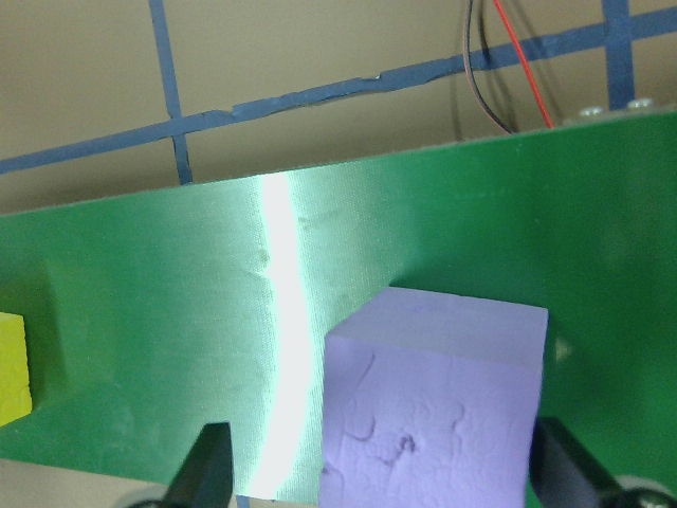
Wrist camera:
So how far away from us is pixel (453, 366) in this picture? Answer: 13.1 cm
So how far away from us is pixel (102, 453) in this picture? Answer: 26.8 cm
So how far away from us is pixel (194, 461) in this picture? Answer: 12.2 cm
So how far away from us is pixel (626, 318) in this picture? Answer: 16.3 cm
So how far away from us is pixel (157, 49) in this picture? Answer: 29.3 cm
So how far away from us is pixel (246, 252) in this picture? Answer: 21.3 cm
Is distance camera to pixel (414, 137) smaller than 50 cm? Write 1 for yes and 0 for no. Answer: 1
